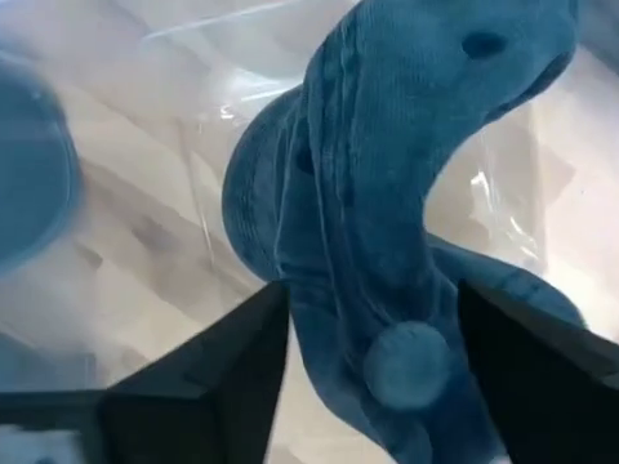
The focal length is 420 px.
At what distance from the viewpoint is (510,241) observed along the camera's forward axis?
0.245 meters

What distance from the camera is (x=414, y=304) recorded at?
0.102 meters

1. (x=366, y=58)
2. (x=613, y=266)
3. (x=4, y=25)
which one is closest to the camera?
(x=366, y=58)

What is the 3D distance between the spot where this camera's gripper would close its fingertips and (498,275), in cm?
3.2

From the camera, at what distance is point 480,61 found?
0.091 meters

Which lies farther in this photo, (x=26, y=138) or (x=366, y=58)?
(x=26, y=138)

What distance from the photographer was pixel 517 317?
0.081m

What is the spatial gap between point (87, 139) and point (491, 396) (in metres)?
0.276

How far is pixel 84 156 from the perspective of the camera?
0.279 meters

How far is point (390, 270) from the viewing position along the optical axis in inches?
3.98

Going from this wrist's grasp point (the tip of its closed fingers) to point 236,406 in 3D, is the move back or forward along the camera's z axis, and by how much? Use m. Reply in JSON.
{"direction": "back", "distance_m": 0.039}

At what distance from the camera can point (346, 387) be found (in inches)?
4.18

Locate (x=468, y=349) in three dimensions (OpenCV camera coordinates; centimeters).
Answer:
(4.0, 2.9, 10.2)

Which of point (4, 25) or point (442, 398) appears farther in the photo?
point (4, 25)

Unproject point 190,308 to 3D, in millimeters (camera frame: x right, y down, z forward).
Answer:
(-79, 51, 289)

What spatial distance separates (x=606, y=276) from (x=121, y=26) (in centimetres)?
32.7

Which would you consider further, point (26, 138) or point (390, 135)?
point (26, 138)

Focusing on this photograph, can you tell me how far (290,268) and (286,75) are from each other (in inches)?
6.61

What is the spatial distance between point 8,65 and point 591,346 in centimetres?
33.6

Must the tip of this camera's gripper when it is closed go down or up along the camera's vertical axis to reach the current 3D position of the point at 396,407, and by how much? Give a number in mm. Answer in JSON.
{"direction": "down", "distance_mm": 23}

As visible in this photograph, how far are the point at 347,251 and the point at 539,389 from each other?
0.163 feet

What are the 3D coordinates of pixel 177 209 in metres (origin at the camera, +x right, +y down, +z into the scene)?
(-0.084, -0.014, 0.276)

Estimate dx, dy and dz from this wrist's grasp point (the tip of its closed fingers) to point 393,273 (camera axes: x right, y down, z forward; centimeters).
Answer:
(0.2, -0.8, -0.7)

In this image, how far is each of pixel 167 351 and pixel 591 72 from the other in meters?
0.316

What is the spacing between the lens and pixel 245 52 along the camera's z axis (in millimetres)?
248

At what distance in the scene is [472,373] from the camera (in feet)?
0.321

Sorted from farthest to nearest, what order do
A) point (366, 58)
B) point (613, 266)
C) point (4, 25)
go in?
1. point (4, 25)
2. point (613, 266)
3. point (366, 58)
